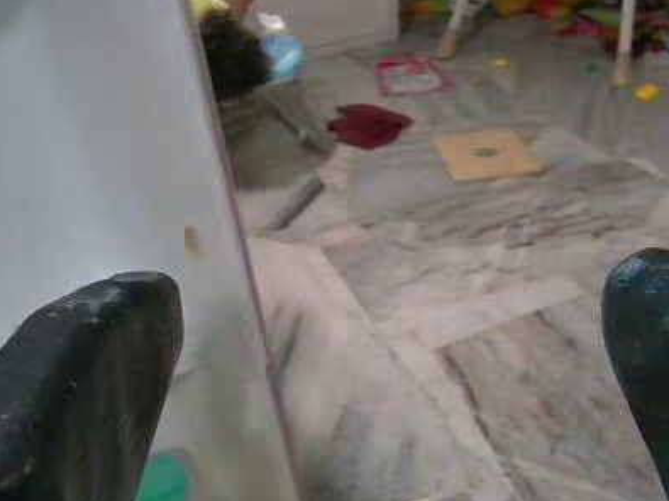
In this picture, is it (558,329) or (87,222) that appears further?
(558,329)

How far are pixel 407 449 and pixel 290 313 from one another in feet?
1.13

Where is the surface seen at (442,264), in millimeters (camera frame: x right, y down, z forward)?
(203, 27, 1291)

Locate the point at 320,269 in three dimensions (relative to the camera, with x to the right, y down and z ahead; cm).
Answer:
(-2.5, 3.6, 130.4)

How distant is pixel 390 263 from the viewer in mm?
1307

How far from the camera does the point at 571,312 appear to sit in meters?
1.17

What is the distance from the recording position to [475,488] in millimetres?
922

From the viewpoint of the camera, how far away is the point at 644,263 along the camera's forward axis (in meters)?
0.10

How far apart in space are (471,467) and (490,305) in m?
0.33

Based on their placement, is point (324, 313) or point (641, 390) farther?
point (324, 313)

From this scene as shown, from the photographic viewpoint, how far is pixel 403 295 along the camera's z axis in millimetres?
1235

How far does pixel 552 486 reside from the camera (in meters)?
0.92

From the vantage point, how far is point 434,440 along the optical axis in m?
0.99

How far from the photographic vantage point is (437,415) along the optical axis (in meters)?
1.02

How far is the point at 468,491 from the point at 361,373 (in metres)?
0.26

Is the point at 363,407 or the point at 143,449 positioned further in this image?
the point at 363,407

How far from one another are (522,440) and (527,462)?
0.04m
